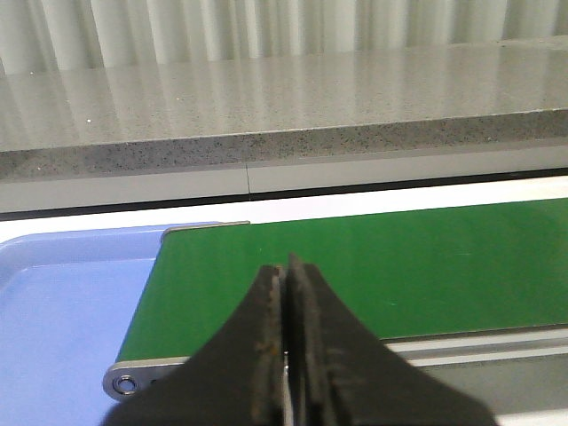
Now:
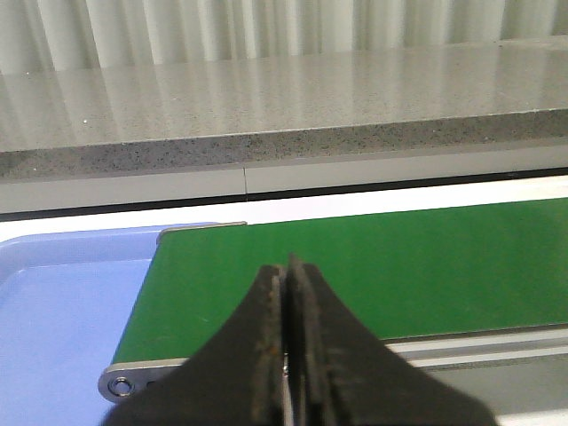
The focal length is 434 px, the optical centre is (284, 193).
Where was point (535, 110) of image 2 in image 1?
[538, 110]
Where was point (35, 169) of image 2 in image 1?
[38, 168]
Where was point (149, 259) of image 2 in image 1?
[153, 258]
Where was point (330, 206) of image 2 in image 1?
[333, 206]
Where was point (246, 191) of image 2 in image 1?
[249, 190]
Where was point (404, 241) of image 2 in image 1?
[407, 241]
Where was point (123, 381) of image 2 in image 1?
[128, 379]
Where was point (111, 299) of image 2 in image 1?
[115, 298]
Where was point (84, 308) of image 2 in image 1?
[88, 306]
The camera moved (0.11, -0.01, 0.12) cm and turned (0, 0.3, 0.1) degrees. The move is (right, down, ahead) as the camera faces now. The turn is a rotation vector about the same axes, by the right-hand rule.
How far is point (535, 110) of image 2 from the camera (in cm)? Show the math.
Match in image 1: (538, 110)
Lens distortion: small
Corrected for the turn = (538, 110) rotated by (0, -0.3, -0.1) degrees = (535, 110)
Shift in x = 535 − 535 = 0 px, too small to triangulate
Depth ≈ 54.4 cm
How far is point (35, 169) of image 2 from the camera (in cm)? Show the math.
Match in image 1: (38, 168)
Lens distortion: small
Corrected for the turn = (38, 168) rotated by (0, -0.3, -0.1) degrees = (35, 168)
Shift in y = 168 − 169 = -1 px, too small to triangulate
Depth ≈ 55.0 cm
